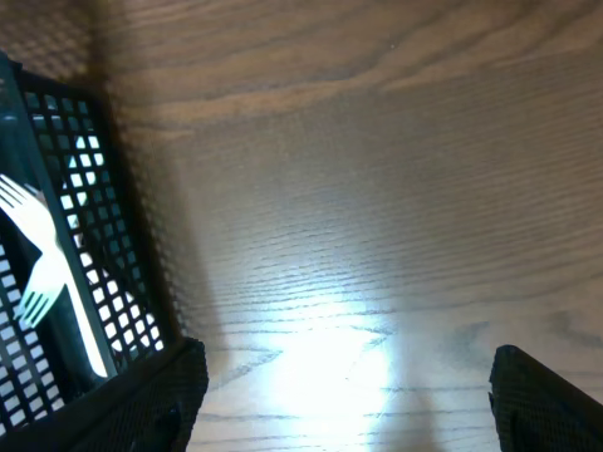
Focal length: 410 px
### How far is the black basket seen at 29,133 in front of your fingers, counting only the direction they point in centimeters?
Approx. 15.0 cm

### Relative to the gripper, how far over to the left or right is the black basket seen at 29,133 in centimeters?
Left 17.5 cm

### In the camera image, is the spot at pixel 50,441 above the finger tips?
No

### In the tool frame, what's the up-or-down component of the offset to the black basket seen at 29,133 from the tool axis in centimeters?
Up 2.4 cm

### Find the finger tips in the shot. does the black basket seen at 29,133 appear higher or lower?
Higher

